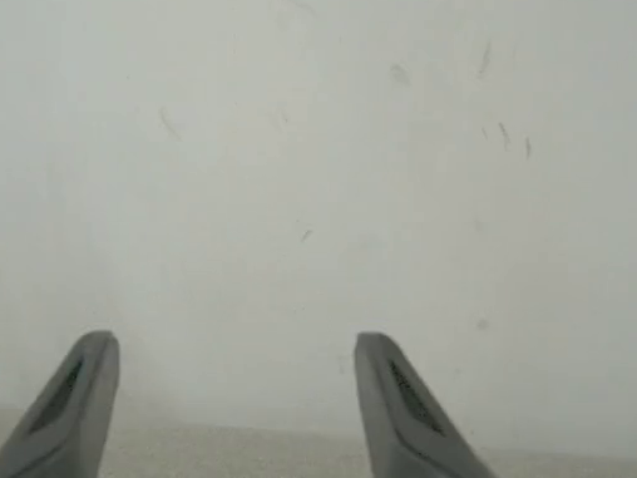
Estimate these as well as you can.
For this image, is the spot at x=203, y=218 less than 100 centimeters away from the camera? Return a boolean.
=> True
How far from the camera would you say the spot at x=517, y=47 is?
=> 47.8 centimeters.
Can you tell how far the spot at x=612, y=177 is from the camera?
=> 49.5 centimeters.
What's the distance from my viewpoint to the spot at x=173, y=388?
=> 63.9 centimeters.
